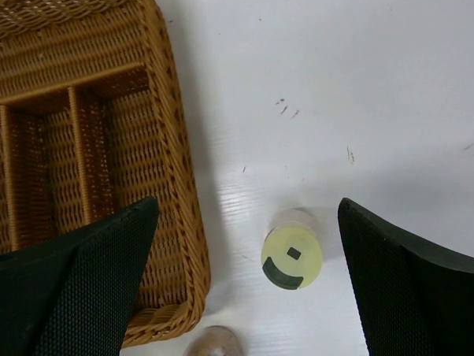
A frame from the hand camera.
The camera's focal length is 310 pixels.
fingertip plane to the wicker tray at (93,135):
16 centimeters
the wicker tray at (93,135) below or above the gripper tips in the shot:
Above
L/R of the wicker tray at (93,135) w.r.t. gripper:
Left
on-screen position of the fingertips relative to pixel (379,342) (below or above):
Above
